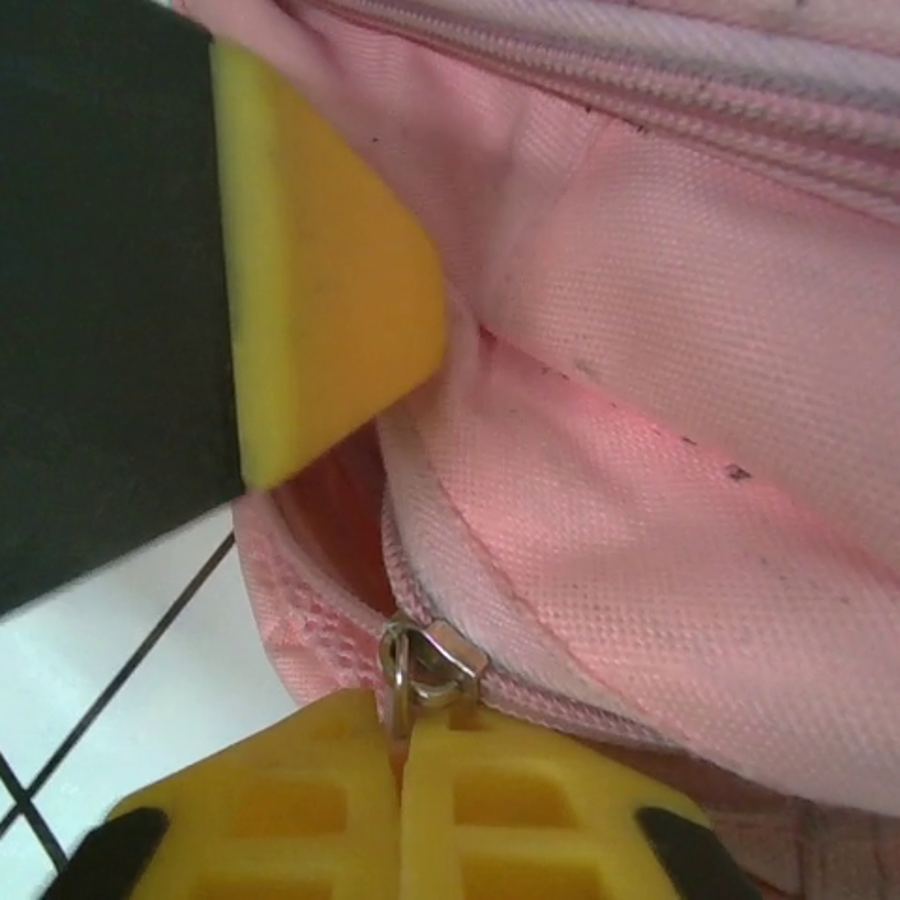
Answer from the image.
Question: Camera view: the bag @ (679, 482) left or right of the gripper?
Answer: Right!

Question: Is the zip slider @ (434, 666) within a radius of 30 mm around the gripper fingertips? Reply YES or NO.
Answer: YES

